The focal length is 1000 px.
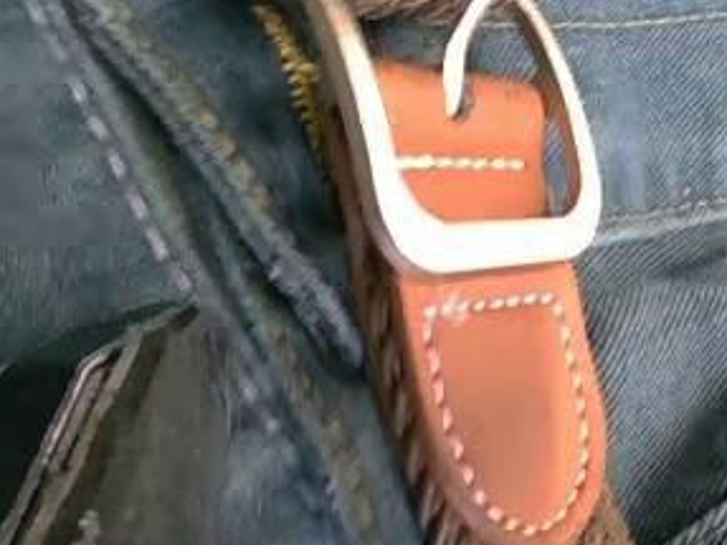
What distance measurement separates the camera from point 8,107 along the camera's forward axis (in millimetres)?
105

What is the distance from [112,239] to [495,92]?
1.91 inches

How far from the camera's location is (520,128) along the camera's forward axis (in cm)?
12.3

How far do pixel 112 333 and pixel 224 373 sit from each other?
0.019 m

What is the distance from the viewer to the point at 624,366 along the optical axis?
0.437 ft

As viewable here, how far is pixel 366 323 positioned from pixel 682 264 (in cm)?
6.7

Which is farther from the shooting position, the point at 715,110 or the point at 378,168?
the point at 715,110

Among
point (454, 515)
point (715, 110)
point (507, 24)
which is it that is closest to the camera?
point (454, 515)

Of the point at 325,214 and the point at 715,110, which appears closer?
the point at 325,214

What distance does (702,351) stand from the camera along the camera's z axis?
0.459 ft

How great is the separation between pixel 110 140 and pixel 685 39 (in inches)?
4.27

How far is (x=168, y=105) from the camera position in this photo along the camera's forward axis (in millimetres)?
112

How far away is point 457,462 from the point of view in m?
0.104

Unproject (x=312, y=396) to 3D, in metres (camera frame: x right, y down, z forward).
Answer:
(-0.005, 0.013, 0.106)

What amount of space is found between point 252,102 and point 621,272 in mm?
61

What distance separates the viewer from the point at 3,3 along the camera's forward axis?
108mm

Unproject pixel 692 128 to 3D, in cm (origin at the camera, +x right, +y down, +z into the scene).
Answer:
(5.6, -2.5, 16.8)

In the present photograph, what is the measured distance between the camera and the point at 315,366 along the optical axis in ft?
0.354

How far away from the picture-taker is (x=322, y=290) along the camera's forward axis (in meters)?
0.109

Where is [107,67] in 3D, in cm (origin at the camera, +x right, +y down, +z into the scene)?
(-2.7, -2.2, 11.2)

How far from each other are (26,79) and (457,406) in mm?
56

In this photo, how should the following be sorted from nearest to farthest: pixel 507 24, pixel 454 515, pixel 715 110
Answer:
1. pixel 454 515
2. pixel 507 24
3. pixel 715 110
